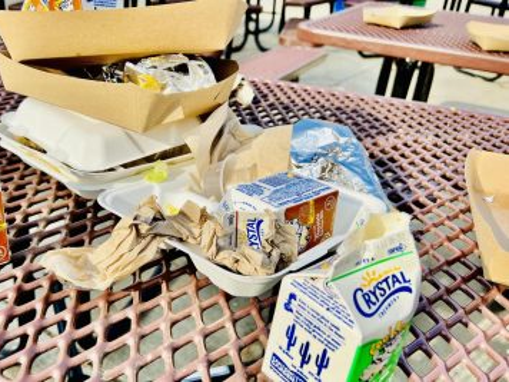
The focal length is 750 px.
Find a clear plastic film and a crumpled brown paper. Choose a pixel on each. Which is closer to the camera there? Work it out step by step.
Clear plastic film: pixel (333, 156), depth: about 69.5 cm
Crumpled brown paper: pixel (150, 239), depth: about 55.5 cm
Depths: 55.5 < 69.5
Closer to the camera: crumpled brown paper
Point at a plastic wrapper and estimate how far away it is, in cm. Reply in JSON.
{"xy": [155, 73], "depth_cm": 70.6}
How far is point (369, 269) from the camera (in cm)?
46.4
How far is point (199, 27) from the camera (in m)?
0.741
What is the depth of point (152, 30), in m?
0.737
